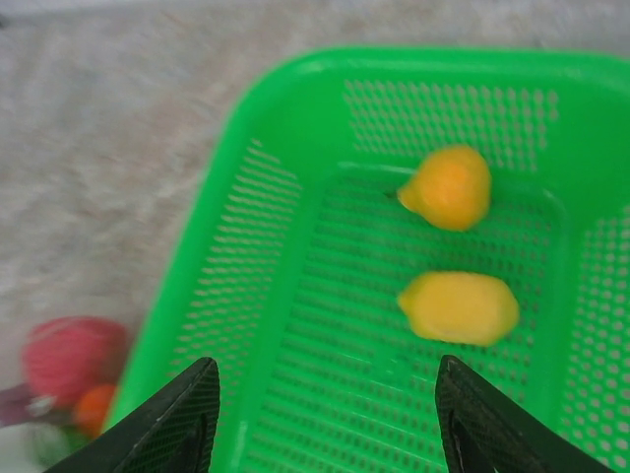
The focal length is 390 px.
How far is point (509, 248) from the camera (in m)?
0.271
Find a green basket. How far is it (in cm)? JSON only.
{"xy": [298, 253], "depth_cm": 31.1}
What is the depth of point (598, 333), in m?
0.212
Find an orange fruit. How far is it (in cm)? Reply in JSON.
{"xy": [91, 411], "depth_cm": 26.6}
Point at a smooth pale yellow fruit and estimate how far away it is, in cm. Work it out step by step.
Pixel: (449, 305)
Edges: (398, 300), (518, 314)
Size in the image = √((518 - 398)² + (314 - 300)²) = 121 px
Physical size ≈ 7.2 cm
Distance = focal length · physical size / size in the image = 390 · 7.2 / 121 = 23.2 cm
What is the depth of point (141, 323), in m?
0.343
